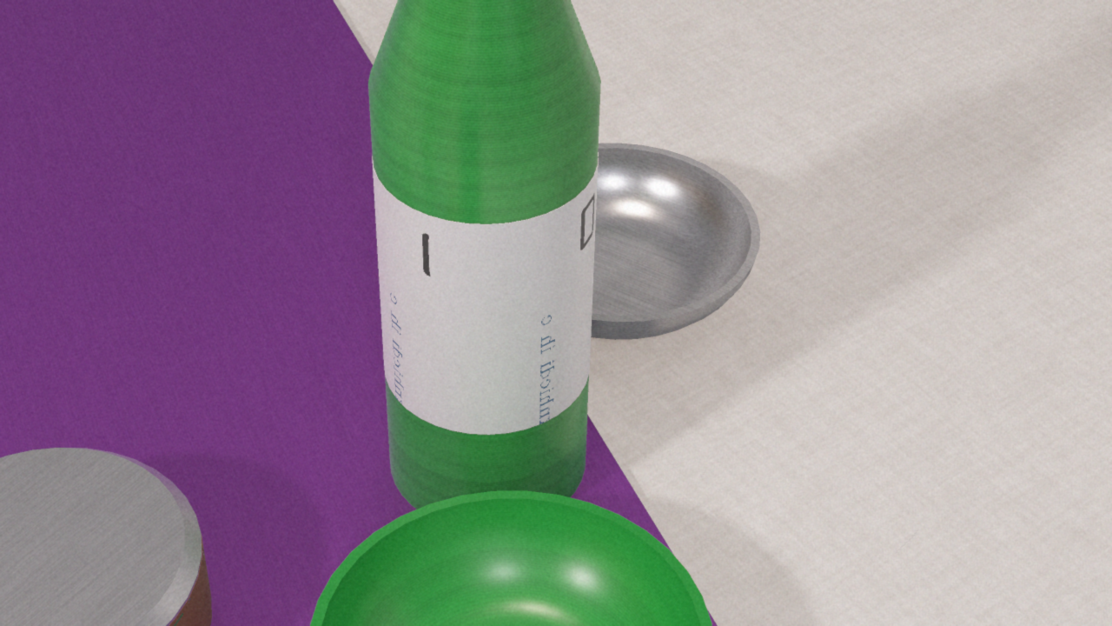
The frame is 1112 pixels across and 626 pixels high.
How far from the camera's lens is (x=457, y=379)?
51.1cm

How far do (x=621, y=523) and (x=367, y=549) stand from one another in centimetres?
7.0

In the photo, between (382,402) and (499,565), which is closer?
(499,565)

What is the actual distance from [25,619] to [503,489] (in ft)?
0.453

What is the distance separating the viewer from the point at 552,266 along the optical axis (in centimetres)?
49.1

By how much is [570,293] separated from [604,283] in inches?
4.97

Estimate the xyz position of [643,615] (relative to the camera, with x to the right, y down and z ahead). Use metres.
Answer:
(0.024, 0.082, 0.510)

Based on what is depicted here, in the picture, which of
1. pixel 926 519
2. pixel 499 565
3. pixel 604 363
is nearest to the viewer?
pixel 499 565

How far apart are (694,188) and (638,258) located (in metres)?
0.033

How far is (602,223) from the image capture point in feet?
2.142

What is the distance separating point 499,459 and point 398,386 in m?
0.036

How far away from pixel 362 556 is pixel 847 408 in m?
0.175

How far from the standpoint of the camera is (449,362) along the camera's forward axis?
19.98 inches

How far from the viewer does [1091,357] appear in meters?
0.616

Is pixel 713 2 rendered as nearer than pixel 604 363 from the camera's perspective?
No

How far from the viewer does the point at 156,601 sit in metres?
0.483

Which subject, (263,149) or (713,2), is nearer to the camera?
(263,149)

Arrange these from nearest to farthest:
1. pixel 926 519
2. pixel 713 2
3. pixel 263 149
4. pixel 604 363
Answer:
pixel 926 519, pixel 604 363, pixel 263 149, pixel 713 2

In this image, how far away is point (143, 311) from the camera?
24.43 inches

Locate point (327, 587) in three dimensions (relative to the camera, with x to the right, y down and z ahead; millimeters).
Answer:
(-61, 73, 496)

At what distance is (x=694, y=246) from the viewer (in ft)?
2.107

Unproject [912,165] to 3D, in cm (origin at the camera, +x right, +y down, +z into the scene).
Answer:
(13.3, -5.5, 69.5)

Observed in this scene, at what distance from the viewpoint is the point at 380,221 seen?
0.497m
